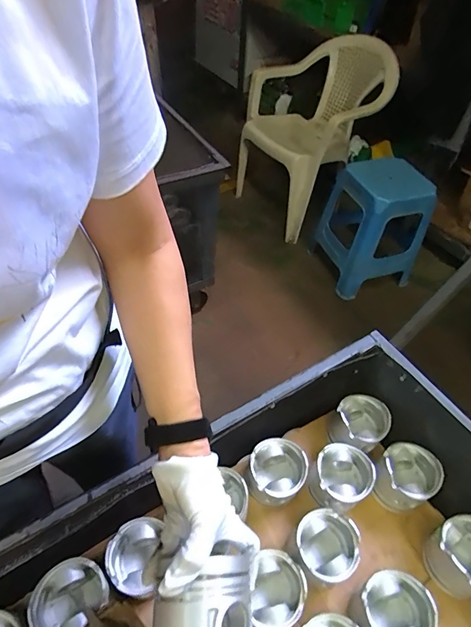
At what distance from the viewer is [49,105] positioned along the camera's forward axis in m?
0.194

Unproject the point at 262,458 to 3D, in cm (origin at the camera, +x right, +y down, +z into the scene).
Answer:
(4.6, 25.2, 67.5)

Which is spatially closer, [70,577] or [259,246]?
[70,577]

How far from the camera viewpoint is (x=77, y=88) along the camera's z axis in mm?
204

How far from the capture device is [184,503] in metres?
0.368

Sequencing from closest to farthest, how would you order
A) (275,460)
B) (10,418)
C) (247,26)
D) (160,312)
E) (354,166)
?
1. (10,418)
2. (160,312)
3. (275,460)
4. (354,166)
5. (247,26)

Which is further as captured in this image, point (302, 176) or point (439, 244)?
point (439, 244)

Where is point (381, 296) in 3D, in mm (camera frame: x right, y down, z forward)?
(657, -78, 1754)

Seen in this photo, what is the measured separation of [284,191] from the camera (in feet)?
6.250

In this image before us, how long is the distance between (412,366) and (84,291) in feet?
1.758

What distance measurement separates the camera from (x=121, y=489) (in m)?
0.511

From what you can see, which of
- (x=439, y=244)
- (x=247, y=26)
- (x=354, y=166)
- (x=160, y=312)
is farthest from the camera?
(x=247, y=26)

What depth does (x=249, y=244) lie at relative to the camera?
1.970m

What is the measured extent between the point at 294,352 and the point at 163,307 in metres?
1.214

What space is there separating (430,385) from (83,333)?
535 millimetres

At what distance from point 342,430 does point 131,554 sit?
0.391m

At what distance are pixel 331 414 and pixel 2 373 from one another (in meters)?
0.597

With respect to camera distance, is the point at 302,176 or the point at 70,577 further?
the point at 302,176

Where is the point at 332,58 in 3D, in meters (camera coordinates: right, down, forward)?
(0.420, -1.103, 1.689)

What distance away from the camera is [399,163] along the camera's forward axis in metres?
1.560

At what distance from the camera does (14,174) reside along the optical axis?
192 millimetres

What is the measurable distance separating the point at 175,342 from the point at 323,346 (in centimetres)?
123.4

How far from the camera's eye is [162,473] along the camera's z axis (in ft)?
1.278
